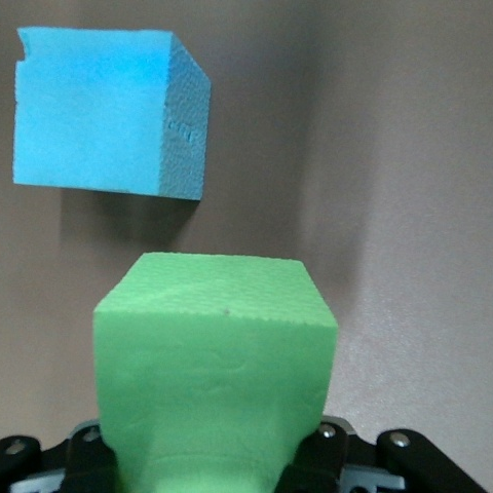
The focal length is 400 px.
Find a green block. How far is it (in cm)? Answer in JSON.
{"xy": [215, 344], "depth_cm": 9.4}
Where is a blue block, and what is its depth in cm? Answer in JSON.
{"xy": [112, 112], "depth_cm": 14.5}
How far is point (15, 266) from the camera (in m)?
0.223
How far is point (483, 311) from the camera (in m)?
0.188
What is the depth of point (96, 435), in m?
0.112
